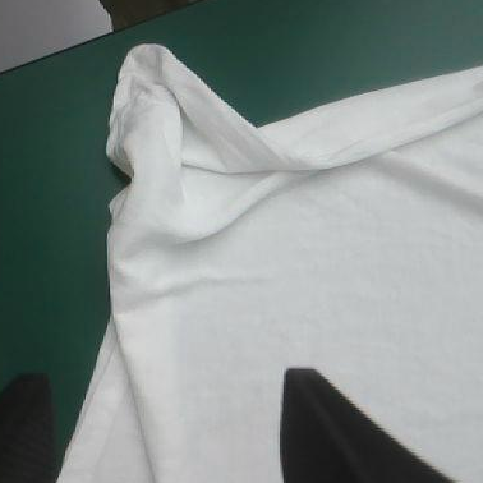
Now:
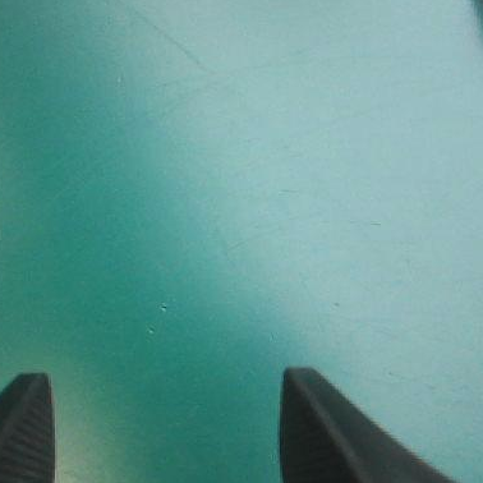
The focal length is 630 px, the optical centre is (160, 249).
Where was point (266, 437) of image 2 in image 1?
out of view
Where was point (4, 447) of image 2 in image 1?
on the gripper
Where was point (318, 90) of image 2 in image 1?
hidden
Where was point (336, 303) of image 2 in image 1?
out of view
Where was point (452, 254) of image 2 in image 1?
out of view
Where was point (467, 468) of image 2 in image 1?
out of view
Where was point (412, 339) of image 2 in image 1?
out of view
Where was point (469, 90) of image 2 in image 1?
hidden
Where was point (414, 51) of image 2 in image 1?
hidden
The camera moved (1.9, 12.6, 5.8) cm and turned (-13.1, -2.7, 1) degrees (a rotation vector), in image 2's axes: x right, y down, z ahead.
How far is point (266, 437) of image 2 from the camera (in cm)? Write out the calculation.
Same point in image 1: out of view, so can't triangulate
Depth by eye ≈ 32.0 cm
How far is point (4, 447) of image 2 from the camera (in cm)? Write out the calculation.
Same point in image 1: it moves with the camera, so can't triangulate
Depth by eye ≈ 8.9 cm
